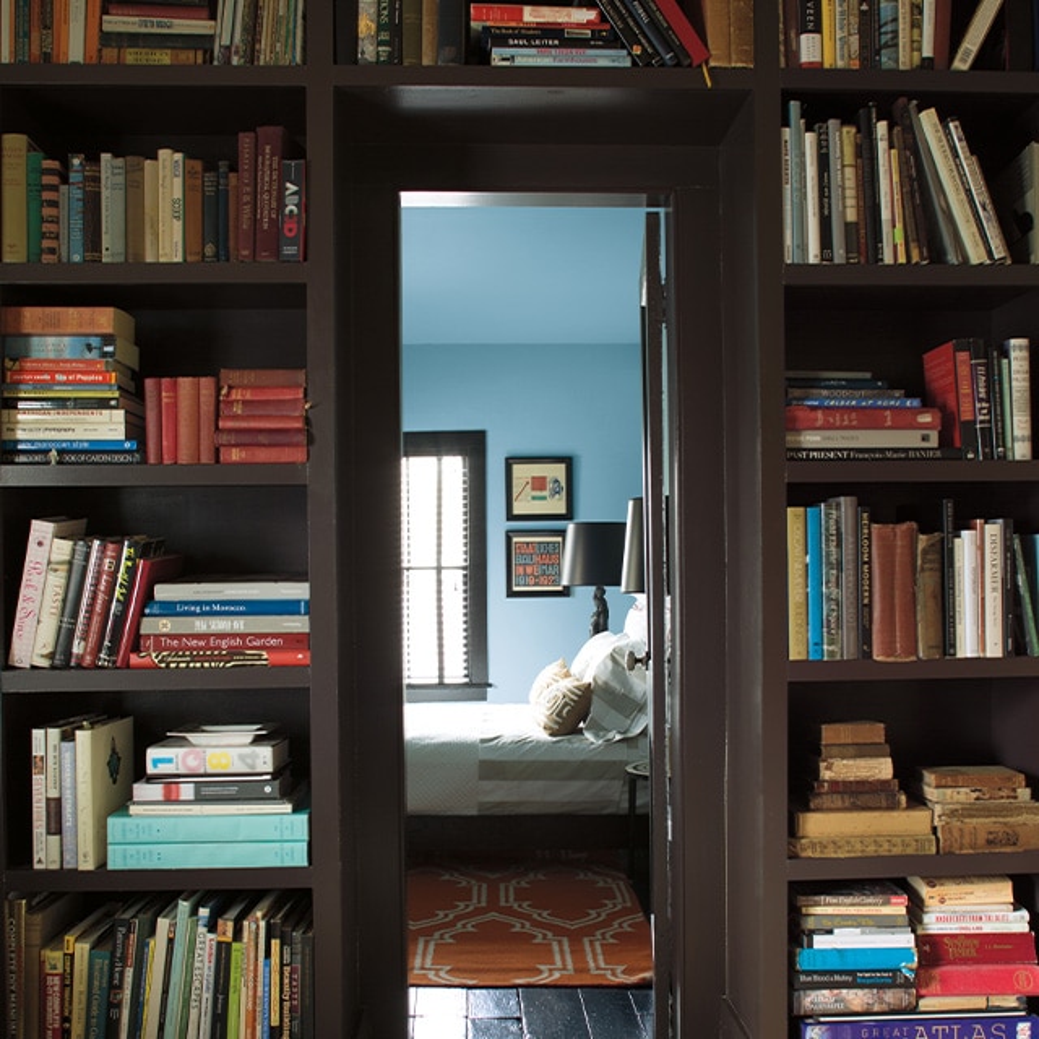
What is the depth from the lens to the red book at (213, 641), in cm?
193.8
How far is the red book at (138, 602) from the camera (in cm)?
193.4
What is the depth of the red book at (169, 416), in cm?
194.6
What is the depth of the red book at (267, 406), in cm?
192.5
